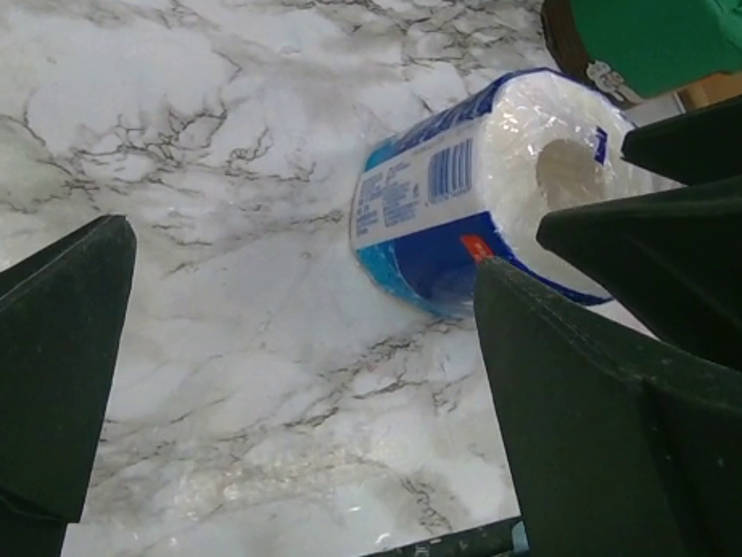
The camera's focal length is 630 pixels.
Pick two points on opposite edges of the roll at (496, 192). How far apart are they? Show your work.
Actual size ≈ 14.7 cm
Edge pixels: (353, 205), (656, 178)
Apparent size = √((656 - 353)² + (205 - 178)²) = 304 px
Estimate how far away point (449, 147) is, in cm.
27.2
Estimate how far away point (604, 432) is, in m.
0.083
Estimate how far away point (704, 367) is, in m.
0.083
